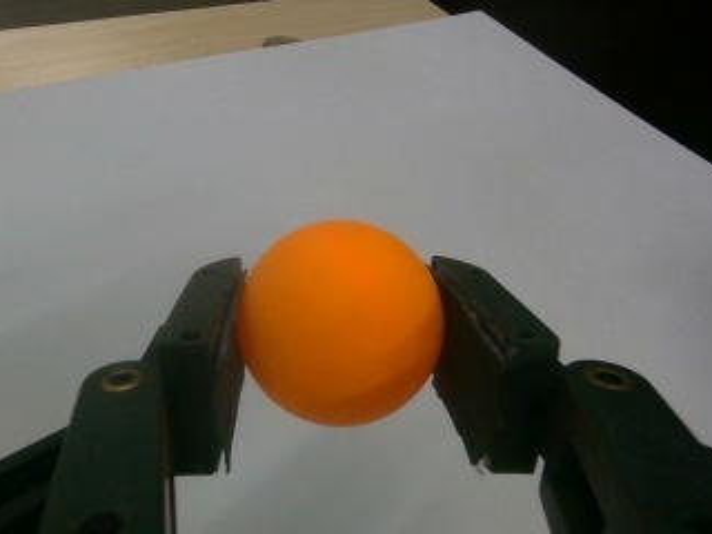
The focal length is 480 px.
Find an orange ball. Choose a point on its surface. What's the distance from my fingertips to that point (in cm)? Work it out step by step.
Where the fingertips would meet: at (330, 299), depth ≈ 11.4 cm
Orange ball: at (339, 319), depth ≈ 7.1 cm
Forward = object depth - fingertip depth = 7.1 - 11.4 = -4.3 cm
Right of the fingertips ≈ -0.2 cm
Down from the fingertips ≈ 0.0 cm
Distance = sqrt(forward^2 + right^2 + down^2) = sqrt((-4.3)^2 + (-0.2)^2 + 0.0^2) = 4.3 cm
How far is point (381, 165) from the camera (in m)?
0.317
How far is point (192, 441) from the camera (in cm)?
7.3
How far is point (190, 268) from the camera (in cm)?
23.4
